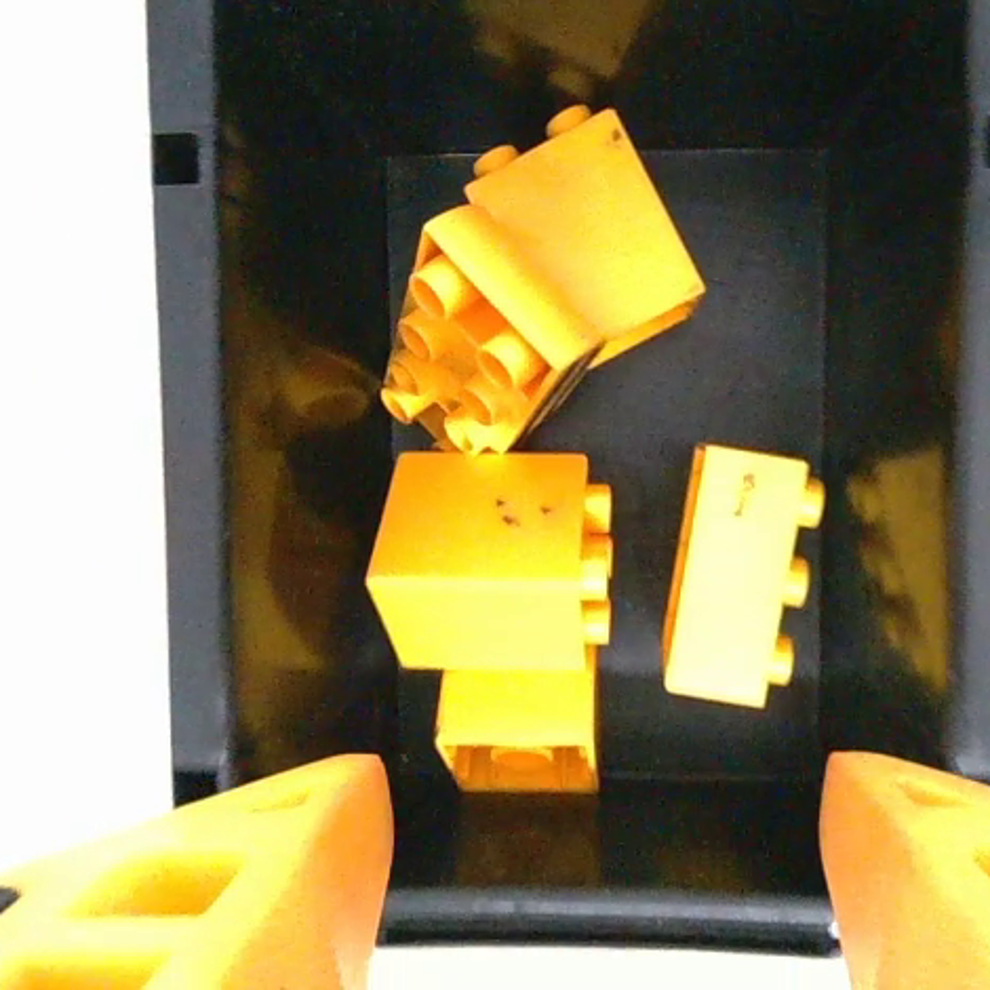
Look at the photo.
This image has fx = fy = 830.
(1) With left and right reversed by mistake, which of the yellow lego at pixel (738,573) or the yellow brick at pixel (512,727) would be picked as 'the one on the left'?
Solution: the yellow lego
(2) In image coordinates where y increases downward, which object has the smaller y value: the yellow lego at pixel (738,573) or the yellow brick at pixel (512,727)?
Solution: the yellow lego
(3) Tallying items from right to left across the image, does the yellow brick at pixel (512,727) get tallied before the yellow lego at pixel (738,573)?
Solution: no
